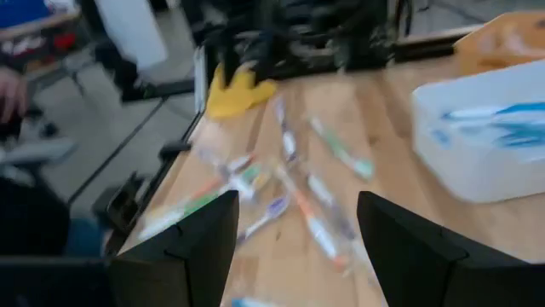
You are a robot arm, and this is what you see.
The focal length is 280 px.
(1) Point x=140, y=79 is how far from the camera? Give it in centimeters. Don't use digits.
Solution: seventy-six centimetres
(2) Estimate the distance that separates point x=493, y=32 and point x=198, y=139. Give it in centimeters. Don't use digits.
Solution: fifty-six centimetres
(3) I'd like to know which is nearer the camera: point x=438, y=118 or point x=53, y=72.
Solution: point x=438, y=118
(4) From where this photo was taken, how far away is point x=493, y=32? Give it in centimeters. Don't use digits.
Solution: forty-eight centimetres
